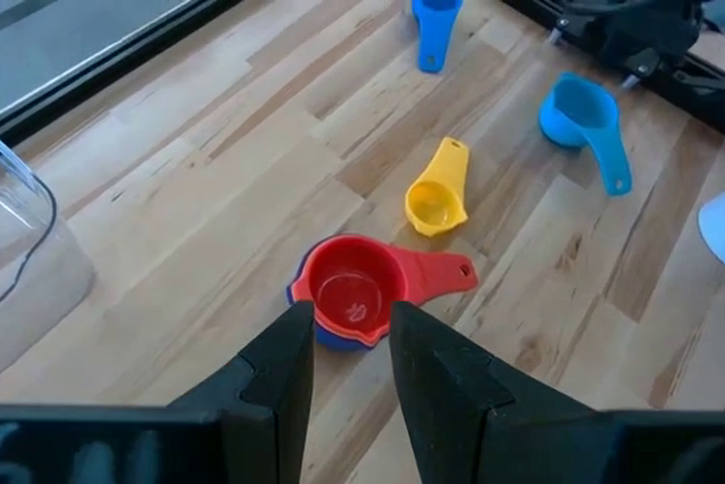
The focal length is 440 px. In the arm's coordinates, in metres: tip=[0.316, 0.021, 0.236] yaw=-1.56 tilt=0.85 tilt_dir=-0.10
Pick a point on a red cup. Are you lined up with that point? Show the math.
Red cup: at (353, 285)
Spot straight below the gripper: (293, 425)
Offset right in the picture ~ 0.037 m
Offset up in the picture ~ 0.088 m
Picture right, in the arm's axes = (cos(yaw), sin(yaw)) = (cos(-1.56), sin(-1.56)) = (0.011, -1.000)
Picture up, in the arm's axes = (-sin(yaw), cos(yaw)) = (1.000, 0.011)
Move = offset right * picture right + offset up * picture up = 0.037 * (0.011, -1.000) + 0.088 * (1.000, 0.011) = (0.088, -0.036) m
Target = tip + move = (0.316, 0.021) + (0.088, -0.036) = (0.404, -0.015) m
Distance to move = sqrt(0.088**2 + (-0.036)**2) = 0.095 m
Lined up (within 0.02 m)? 0.095 >= 0.02, so no
